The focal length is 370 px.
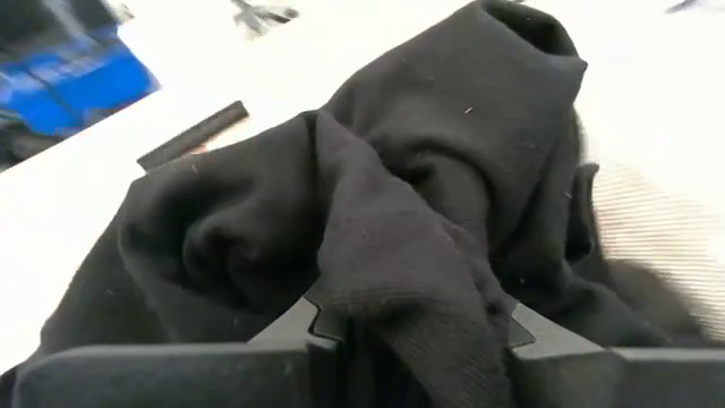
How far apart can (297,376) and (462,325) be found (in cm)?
3.7

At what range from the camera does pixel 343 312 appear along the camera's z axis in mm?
69

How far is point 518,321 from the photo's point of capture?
6.6 centimetres

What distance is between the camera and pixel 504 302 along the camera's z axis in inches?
2.93

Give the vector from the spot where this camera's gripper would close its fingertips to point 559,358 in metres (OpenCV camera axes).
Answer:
(0.015, 0.002, -0.061)

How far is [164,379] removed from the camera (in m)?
0.035

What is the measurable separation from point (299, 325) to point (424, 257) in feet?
0.086

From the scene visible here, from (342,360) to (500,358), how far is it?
0.027 m

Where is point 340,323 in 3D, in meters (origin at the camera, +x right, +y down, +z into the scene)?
(-0.004, 0.021, 0.066)

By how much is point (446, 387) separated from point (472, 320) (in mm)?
12

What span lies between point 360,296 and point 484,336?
23 millimetres

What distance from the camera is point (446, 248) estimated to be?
0.074 meters

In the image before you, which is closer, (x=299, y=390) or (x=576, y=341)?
(x=299, y=390)

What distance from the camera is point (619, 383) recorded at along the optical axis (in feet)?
0.127

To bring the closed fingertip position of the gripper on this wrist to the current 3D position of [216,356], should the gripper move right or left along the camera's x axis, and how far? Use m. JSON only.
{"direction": "left", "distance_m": 0.025}

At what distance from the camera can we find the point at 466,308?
0.066m

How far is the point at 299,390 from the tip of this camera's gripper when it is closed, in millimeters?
75

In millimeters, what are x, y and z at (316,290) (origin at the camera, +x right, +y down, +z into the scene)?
(-10, 18, 78)

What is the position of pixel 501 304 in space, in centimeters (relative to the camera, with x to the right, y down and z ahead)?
(2.8, 2.0, 7.4)

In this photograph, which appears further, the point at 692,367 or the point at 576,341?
the point at 576,341

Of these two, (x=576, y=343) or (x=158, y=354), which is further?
(x=576, y=343)

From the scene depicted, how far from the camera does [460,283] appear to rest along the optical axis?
0.227 feet

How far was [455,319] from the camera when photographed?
0.211 feet
